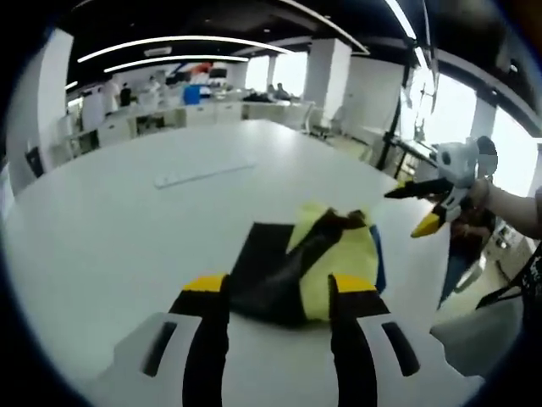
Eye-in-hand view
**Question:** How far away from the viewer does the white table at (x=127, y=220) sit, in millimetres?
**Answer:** roughly 258 millimetres

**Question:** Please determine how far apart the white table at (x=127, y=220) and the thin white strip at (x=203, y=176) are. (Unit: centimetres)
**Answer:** roughly 22.2 centimetres

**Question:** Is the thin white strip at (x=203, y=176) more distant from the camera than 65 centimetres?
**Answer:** no

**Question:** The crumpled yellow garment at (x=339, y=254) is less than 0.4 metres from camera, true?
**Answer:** yes

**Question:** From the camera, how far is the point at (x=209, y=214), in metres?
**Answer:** roughly 0.316 metres

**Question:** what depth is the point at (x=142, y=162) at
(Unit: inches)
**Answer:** roughly 18.0 inches

